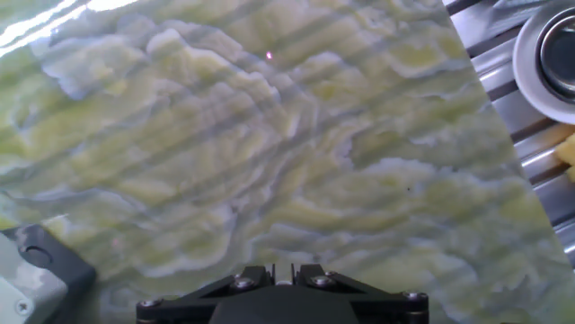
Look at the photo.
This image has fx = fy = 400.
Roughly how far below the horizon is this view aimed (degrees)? 87
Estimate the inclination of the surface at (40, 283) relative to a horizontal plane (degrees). 89
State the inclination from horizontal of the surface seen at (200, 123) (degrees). 0
